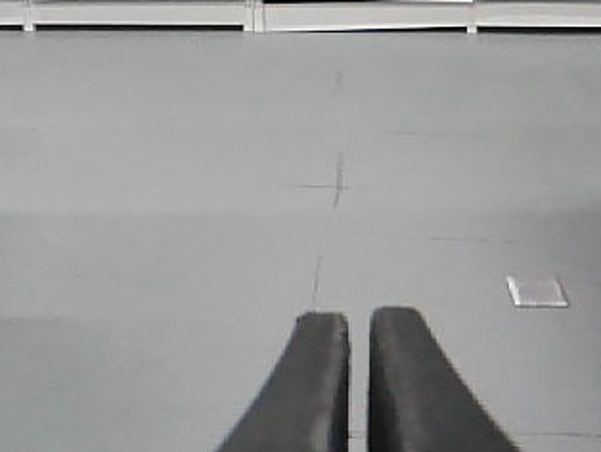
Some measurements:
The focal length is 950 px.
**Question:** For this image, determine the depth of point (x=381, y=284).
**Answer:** about 2.05 meters

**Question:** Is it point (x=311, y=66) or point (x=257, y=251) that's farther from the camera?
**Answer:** point (x=311, y=66)

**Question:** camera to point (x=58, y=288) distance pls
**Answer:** about 2.07 meters

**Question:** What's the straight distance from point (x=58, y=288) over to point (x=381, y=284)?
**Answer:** about 0.69 meters

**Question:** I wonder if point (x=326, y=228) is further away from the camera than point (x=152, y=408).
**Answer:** yep

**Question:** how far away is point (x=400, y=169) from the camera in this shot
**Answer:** about 2.61 meters

